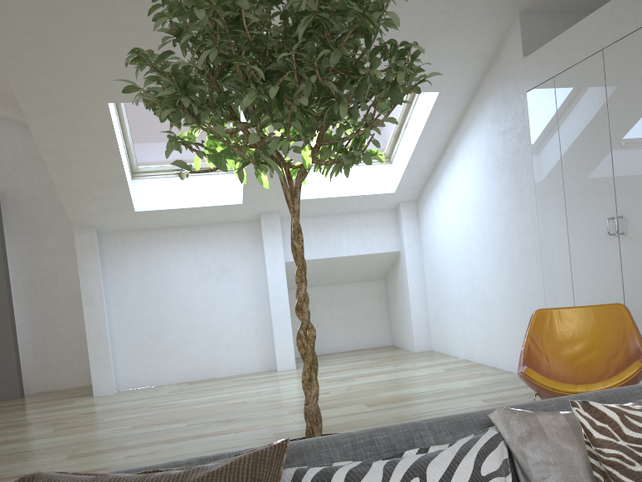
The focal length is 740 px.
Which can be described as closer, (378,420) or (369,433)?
(369,433)

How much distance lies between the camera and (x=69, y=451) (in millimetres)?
5157

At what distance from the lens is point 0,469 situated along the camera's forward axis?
4.88 m

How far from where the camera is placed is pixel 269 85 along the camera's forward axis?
1832 mm

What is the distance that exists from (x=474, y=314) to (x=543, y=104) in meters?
2.38

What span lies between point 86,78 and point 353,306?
15.0ft

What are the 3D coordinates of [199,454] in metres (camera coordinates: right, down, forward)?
(-0.75, 1.32, 4.60)

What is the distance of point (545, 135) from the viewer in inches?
209

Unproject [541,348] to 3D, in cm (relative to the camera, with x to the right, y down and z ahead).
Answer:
(120, 58, 390)

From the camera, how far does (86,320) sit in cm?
772

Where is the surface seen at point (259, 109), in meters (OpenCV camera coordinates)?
(-0.16, -0.36, 2.07)

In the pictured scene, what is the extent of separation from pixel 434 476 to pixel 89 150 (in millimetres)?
5644

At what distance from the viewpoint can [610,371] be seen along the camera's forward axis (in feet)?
12.2

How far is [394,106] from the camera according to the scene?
81.2 inches

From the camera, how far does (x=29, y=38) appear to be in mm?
5215

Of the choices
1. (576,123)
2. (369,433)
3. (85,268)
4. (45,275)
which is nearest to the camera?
(369,433)

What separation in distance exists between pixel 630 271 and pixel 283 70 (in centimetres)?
317

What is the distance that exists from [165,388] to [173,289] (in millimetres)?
1049

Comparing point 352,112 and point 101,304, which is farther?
point 101,304

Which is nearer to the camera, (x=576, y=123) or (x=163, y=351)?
(x=576, y=123)

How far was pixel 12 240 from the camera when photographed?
8.61 m

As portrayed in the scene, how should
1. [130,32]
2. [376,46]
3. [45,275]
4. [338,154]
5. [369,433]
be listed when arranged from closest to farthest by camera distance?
[369,433] < [376,46] < [338,154] < [130,32] < [45,275]

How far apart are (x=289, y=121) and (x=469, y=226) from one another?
5216mm
